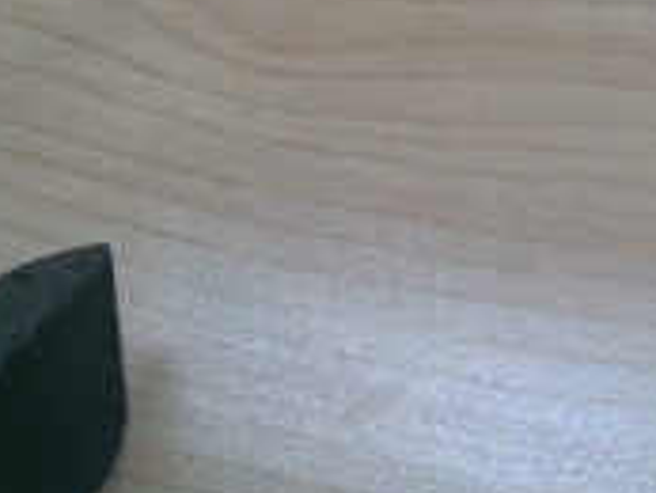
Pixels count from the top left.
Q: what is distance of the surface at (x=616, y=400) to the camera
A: 10.0 centimetres.
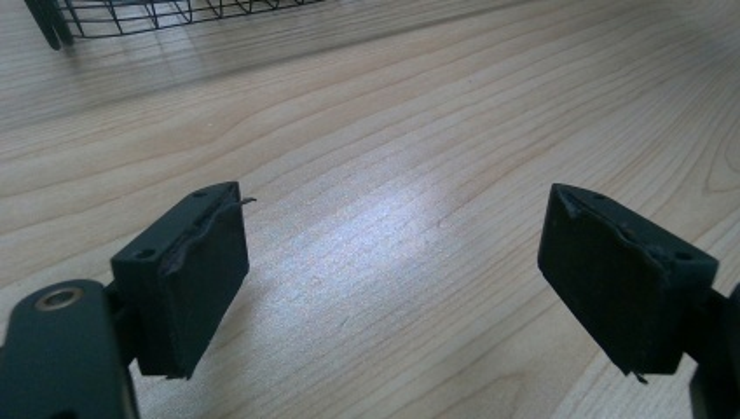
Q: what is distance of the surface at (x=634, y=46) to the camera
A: 23.5 centimetres.
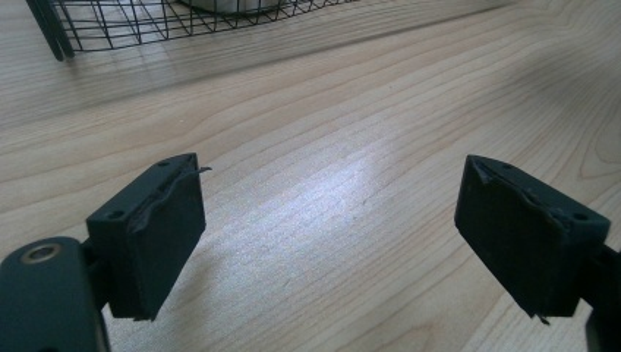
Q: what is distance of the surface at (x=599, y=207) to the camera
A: 17.4 centimetres.
